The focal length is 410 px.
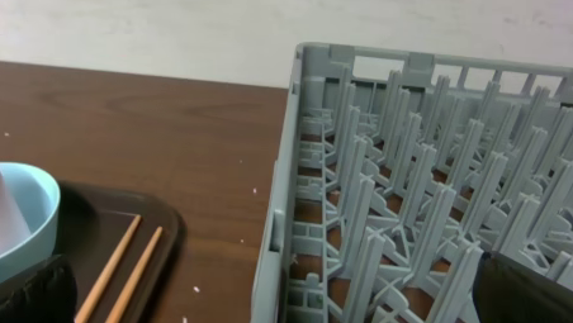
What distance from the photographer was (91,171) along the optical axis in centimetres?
39.8

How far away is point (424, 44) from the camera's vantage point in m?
0.57

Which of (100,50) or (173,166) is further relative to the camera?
(100,50)

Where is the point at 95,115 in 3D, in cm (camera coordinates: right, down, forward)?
(-23.4, -5.6, 49.0)

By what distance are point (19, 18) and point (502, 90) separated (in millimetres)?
672

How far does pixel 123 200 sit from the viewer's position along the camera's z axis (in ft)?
1.18

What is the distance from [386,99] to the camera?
0.50 meters

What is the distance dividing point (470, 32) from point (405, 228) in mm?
345

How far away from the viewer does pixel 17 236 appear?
27.9cm

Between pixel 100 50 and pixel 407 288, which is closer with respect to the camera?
pixel 407 288

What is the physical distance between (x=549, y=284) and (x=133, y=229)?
30.7 cm

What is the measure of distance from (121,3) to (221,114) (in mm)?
223

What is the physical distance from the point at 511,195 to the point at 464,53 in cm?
25.4

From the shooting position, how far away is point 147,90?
0.56 m

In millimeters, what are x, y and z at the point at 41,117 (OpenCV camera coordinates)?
(-295, -53, 476)

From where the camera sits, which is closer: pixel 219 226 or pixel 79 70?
pixel 219 226

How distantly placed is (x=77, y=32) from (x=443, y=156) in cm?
52.6

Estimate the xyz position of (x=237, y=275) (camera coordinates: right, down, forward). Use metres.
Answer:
(-0.037, 0.085, 0.310)

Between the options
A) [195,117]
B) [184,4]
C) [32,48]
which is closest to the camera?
[195,117]

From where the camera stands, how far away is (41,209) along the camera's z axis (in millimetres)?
293

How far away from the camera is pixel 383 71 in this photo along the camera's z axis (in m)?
0.52

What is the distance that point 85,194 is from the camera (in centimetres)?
36.2

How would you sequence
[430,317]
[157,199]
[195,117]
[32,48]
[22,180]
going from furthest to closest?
1. [32,48]
2. [195,117]
3. [157,199]
4. [22,180]
5. [430,317]
